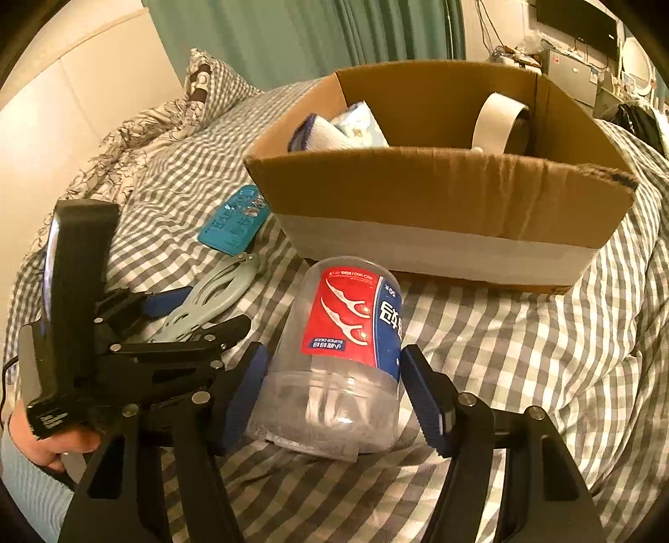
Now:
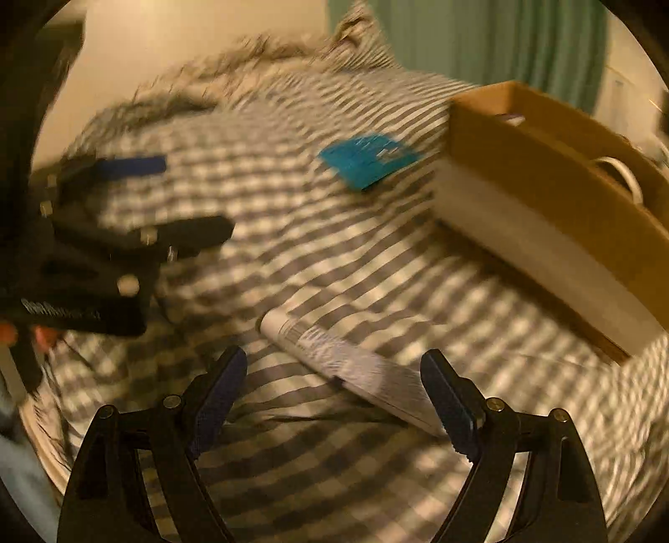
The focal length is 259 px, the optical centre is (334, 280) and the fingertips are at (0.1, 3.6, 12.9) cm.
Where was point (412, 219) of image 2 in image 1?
[288, 267]
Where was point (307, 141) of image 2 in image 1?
[186, 226]
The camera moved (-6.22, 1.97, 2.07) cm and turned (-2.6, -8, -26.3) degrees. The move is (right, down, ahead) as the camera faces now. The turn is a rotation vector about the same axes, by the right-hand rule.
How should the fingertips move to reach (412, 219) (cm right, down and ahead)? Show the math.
In image 1: (288, 267)
Lens distortion: small
With the camera's turn undone = (288, 267) rotated by (2.6, 8, 26.3) degrees = (336, 245)
Parallax in x = 336 − 412 = -76 px
Pixels from centre = 336 − 334 = 2 px
Depth = (focal length × move right − pixels from centre × move ahead) / parallax = (259 × (-6.22) − 2 × 2.07) / (-76) = (-1610.98 − 4.14) / (-76) = -1615.12 / (-76) = 21.3 cm
Right of the camera ≈ 6.7 cm
Down from the camera ≈ -5.3 cm
From the fingertips = (right, down, depth) − fingertips = (6.7, -5.3, 21.3) − (0.1, 3.6, 12.9) = (6.6, -8.9, 8.4) cm
If I closed now, would that point be between the fingertips? no
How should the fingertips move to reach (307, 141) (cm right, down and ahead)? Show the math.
In image 1: (186, 226)
Lens distortion: too large to triangulate
Depth ≈ 26.3 cm
Right of the camera ≈ -3.1 cm
Down from the camera ≈ -15.8 cm
From the fingertips = (right, down, depth) − fingertips = (-3.1, -15.8, 26.3) − (0.1, 3.6, 12.9) = (-3.2, -19.4, 13.4) cm
If I closed now, would that point be between the fingertips? no
